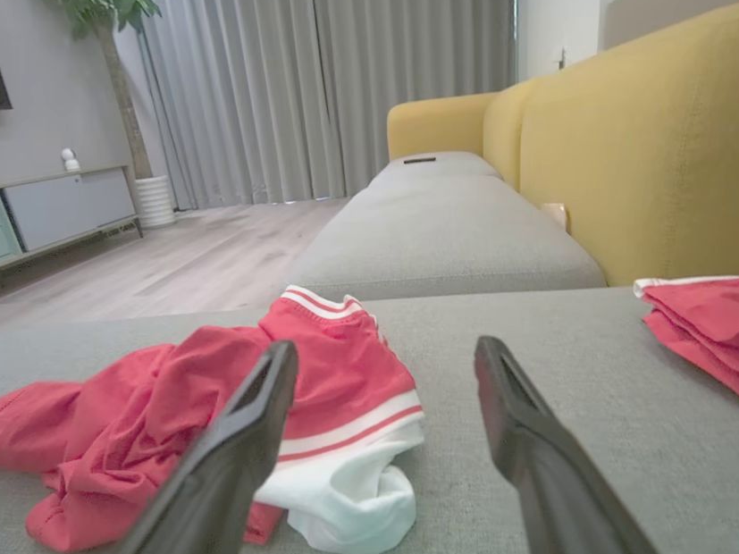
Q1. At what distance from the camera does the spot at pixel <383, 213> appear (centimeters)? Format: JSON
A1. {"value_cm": 104.8}

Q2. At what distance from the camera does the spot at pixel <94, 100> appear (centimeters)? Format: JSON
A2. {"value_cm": 327.9}

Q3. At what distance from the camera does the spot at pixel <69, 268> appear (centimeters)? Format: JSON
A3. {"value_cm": 247.1}

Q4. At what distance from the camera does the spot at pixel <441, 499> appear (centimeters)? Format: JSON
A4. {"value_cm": 22.2}

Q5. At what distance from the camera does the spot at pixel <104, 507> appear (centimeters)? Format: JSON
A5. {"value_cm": 21.9}

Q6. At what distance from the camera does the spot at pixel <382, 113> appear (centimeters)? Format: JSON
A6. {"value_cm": 375.6}

